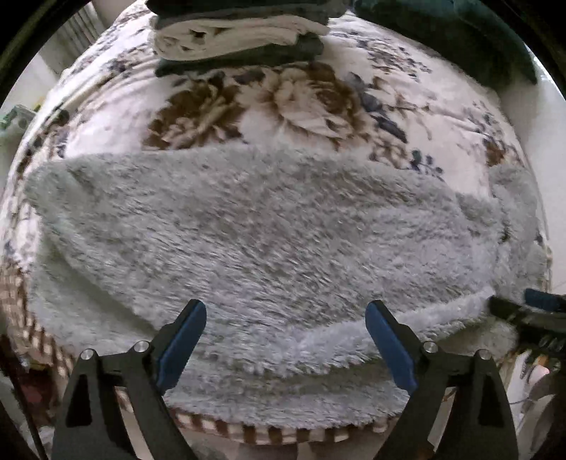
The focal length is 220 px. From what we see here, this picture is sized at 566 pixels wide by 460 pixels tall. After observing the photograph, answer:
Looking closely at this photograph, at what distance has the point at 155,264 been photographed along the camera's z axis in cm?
17.8

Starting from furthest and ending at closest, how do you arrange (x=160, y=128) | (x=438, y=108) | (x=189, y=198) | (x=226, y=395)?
1. (x=438, y=108)
2. (x=160, y=128)
3. (x=189, y=198)
4. (x=226, y=395)

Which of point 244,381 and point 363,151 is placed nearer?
point 244,381

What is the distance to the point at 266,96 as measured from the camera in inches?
9.47

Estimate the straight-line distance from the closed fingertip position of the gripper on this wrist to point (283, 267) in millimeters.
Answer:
55

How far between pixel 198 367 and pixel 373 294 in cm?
17.2

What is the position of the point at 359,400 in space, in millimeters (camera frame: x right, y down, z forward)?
(72, 154, 154)

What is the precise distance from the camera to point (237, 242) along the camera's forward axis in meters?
0.188

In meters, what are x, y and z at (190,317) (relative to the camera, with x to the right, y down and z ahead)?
(-0.046, 0.038, 0.092)

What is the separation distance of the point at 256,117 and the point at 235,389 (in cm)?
29.4

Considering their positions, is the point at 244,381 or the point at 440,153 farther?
the point at 440,153

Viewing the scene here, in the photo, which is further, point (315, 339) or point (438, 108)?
point (438, 108)

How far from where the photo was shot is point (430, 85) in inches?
10.98

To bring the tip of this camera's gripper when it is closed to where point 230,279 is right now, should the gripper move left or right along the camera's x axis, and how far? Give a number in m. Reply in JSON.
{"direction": "left", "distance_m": 0.047}

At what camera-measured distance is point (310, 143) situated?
0.226 m

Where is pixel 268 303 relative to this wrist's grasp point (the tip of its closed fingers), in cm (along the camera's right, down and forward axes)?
(-1.4, 1.9, 4.5)

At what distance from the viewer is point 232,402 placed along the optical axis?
0.493 ft

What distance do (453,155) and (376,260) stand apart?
0.236 m

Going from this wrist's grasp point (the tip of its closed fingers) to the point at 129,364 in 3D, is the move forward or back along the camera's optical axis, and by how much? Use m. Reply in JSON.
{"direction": "back", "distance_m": 0.078}

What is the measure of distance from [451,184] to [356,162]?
0.158 metres

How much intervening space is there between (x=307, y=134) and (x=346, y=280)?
0.168m

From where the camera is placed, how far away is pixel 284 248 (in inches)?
7.45

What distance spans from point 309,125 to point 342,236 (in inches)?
5.58

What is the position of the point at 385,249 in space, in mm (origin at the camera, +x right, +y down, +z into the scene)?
(99, 10, 196)

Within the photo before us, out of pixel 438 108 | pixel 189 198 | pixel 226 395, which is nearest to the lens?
pixel 226 395

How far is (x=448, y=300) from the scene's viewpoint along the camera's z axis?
0.179 metres

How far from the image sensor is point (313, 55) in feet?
0.869
